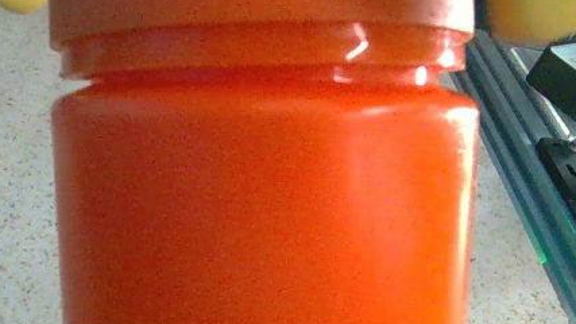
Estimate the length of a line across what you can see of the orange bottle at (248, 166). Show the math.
Real size ≈ 4.6 cm
Edges: (57, 166), (472, 166)
Size in the image = 472 - 57 = 415 px
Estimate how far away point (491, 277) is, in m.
0.378
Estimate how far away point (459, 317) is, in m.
0.061
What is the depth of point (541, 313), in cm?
36.2
